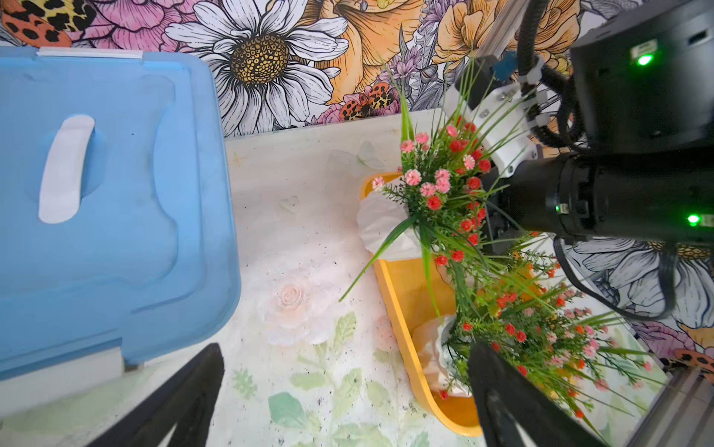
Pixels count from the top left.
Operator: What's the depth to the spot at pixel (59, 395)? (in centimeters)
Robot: 15.0cm or so.
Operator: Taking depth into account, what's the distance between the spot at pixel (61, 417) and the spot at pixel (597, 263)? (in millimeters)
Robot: Somewhere around 924mm.
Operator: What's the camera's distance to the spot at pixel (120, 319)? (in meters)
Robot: Roughly 0.170m from the viewpoint.
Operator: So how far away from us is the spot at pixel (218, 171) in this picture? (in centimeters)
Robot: Its depth is about 24.4cm.
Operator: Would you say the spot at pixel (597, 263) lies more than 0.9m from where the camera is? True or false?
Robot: False.
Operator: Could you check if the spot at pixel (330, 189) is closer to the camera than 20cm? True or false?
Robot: False.
